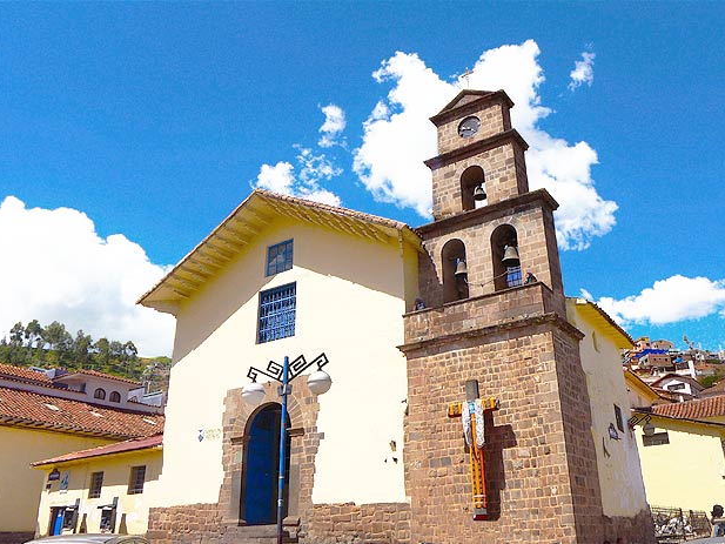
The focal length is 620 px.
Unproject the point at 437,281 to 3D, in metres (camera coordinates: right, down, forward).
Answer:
(1.86, 0.23, 15.19)

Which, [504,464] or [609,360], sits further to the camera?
[609,360]

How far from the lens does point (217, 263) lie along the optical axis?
1988 cm

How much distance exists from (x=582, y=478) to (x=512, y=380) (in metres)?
2.31

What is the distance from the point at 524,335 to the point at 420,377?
8.79ft

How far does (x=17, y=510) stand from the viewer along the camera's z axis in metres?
25.6

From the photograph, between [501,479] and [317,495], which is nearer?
[501,479]

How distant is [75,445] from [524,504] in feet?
74.7

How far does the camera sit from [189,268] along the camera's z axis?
19.6 m

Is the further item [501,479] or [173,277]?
[173,277]

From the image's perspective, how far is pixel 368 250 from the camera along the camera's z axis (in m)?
16.3

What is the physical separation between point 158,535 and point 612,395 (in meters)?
13.0

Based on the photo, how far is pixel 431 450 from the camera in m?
13.3

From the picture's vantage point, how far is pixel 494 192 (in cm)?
1494

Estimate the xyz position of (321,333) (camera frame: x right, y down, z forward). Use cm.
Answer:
(-107, 160, 1641)

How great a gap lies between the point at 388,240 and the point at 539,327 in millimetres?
4742

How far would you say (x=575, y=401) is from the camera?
12818 millimetres

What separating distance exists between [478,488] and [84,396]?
29.3 meters

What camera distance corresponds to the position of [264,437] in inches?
680

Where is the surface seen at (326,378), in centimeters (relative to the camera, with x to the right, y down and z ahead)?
(-71, 212, 1236)

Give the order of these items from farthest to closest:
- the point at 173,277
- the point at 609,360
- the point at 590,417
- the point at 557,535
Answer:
the point at 173,277, the point at 609,360, the point at 590,417, the point at 557,535

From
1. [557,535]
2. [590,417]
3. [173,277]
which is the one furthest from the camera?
[173,277]

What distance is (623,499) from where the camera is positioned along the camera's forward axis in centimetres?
1418
